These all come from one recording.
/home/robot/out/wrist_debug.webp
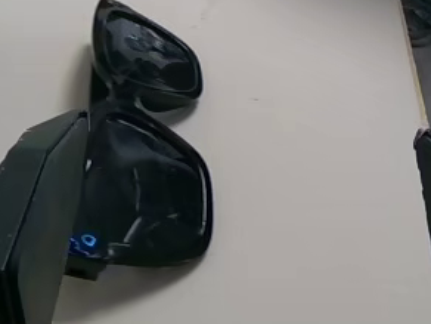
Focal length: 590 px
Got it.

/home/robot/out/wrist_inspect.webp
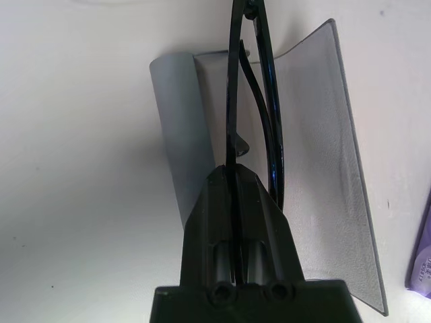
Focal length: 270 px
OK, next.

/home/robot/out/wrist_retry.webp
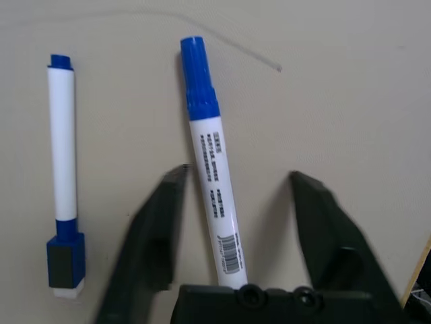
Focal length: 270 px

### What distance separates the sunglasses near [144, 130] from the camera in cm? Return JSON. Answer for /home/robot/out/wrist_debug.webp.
{"estimate_cm": 22.6}

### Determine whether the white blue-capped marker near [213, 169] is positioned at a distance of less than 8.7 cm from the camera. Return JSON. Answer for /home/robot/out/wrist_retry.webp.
{"estimate": false}

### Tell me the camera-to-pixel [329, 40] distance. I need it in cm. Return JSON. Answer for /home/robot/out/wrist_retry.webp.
{"estimate_cm": 12.7}

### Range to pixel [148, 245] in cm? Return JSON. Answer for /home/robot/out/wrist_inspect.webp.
{"estimate_cm": 14.7}

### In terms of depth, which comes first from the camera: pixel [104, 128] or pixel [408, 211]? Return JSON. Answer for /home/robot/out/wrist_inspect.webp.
{"estimate": "pixel [104, 128]"}

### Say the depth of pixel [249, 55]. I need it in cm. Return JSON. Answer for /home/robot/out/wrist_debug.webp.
{"estimate_cm": 30.3}

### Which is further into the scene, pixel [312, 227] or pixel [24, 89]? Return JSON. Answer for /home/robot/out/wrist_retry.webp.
{"estimate": "pixel [24, 89]"}

